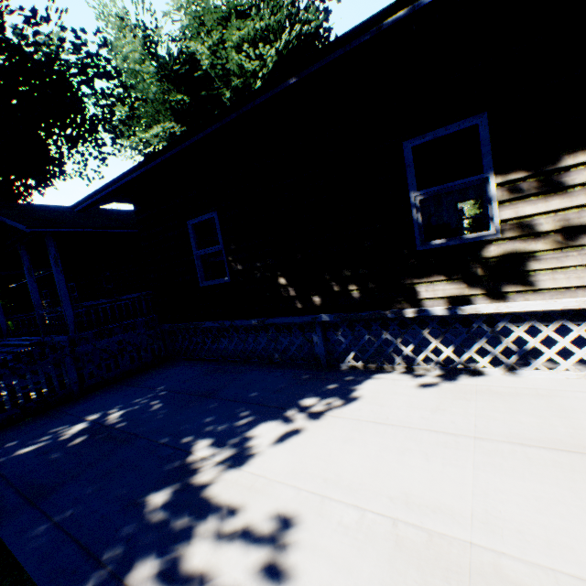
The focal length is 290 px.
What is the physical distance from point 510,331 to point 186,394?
21.4 ft

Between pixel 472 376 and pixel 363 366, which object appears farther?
pixel 363 366

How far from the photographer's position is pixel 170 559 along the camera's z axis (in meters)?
2.26

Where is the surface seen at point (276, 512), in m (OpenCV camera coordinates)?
(-0.14, 1.89, 2.53)

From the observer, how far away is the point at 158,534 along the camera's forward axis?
2518 mm

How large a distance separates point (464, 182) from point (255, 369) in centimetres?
504

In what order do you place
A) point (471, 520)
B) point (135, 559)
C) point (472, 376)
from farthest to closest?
point (472, 376), point (135, 559), point (471, 520)

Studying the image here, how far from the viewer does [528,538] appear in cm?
196

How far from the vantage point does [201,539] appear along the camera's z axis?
94.0 inches

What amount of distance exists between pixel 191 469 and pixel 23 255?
11.7m

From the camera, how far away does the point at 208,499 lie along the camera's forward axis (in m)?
2.82

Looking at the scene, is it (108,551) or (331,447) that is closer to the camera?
(108,551)

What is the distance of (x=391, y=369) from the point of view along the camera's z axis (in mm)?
5047

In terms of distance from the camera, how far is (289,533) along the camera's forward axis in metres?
2.31

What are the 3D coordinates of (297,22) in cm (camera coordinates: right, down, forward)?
(38, -2511, 2719)

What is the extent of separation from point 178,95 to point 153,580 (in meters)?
38.8

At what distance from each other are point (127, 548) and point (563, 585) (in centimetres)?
304

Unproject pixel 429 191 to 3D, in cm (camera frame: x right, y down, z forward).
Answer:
(197, -146, 422)

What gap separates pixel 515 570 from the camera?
70.4 inches

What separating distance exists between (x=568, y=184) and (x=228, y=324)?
20.0 feet

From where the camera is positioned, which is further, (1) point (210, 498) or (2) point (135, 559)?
(1) point (210, 498)

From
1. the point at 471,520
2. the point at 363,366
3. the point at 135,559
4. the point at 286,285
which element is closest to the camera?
the point at 471,520

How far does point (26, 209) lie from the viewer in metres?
11.3
